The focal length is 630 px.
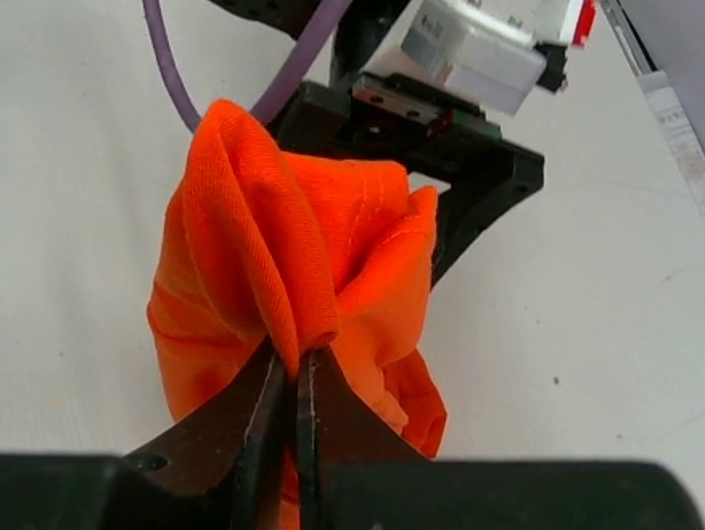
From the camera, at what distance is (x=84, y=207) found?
557 millimetres

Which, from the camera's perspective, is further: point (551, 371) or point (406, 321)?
point (551, 371)

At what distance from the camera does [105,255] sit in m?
0.547

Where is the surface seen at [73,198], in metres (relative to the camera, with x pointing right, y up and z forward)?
(-0.253, 0.060, 0.558)

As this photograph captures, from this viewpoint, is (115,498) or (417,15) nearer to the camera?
(115,498)

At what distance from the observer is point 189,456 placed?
3.00 inches

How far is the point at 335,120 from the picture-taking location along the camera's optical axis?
0.267m

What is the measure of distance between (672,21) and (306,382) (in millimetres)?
735

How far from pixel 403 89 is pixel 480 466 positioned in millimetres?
261

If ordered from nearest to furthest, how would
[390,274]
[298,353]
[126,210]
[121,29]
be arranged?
[298,353] → [390,274] → [126,210] → [121,29]

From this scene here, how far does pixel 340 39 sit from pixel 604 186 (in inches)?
16.43

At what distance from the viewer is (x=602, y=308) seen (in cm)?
60.6

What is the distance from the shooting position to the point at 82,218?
554 millimetres

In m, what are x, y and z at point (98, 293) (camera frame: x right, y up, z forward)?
(-0.220, -0.025, 0.536)

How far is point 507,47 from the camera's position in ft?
0.748

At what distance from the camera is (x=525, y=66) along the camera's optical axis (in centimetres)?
23.4

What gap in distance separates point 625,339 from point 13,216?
57.1 cm

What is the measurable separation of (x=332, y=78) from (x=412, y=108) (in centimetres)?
5.6

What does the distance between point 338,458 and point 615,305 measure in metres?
0.589

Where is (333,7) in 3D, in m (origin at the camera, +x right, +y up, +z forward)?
(-0.008, 0.103, 0.253)

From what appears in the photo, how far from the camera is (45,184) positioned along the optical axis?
55.8 cm

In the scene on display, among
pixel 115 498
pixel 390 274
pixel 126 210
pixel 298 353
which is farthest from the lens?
pixel 126 210

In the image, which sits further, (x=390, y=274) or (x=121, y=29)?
(x=121, y=29)
